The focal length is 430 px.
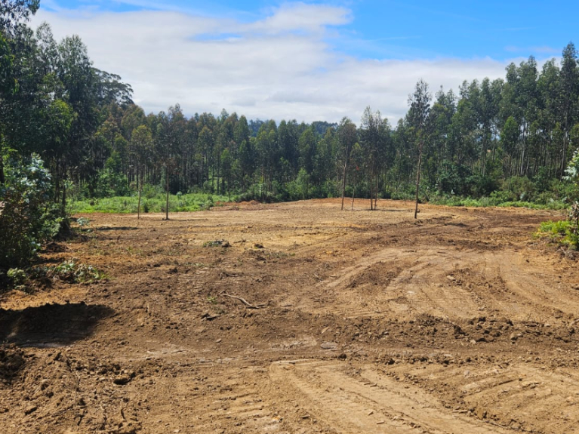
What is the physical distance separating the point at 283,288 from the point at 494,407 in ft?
18.2

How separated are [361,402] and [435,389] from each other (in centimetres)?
91

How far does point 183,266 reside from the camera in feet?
37.7

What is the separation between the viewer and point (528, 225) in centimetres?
2153

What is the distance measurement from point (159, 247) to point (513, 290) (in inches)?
446

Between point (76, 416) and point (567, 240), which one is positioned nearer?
point (76, 416)

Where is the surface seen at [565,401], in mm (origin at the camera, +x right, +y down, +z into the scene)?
(2825, 1900, 4175)

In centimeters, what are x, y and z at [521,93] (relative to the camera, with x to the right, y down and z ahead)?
(3161, -1682, 5616)

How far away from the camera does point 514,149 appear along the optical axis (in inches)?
2097

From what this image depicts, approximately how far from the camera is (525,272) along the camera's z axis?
10152 millimetres

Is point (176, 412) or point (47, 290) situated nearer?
point (176, 412)

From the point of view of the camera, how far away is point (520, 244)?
562 inches

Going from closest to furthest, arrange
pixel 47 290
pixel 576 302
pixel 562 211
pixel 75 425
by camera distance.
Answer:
pixel 75 425
pixel 576 302
pixel 47 290
pixel 562 211

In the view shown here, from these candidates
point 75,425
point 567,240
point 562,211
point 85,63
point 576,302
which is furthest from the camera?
point 562,211

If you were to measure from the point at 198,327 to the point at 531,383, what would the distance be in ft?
15.6

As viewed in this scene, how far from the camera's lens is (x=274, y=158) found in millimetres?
59005

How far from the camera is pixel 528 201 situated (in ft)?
128

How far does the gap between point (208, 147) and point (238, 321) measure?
66.3 meters

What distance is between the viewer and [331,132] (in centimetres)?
7482

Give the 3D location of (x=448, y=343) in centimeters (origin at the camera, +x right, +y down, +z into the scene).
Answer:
(225, 180, 594)

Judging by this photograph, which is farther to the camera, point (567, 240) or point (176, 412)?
point (567, 240)

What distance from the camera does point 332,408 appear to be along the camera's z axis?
14.5 ft

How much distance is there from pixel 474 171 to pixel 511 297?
4900 cm
